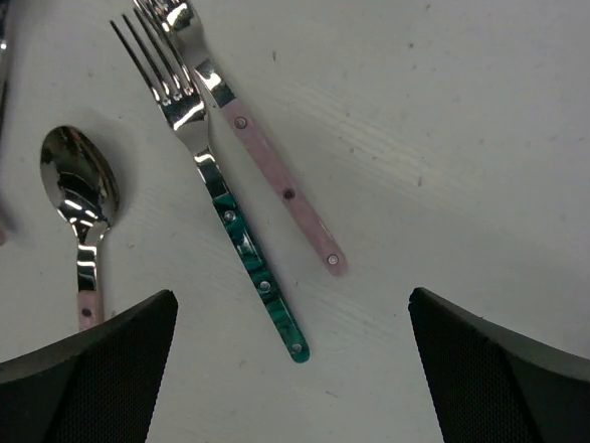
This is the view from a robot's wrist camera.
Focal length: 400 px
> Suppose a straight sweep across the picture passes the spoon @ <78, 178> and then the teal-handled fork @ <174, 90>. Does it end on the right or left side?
right
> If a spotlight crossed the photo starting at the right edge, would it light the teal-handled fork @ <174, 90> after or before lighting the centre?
after
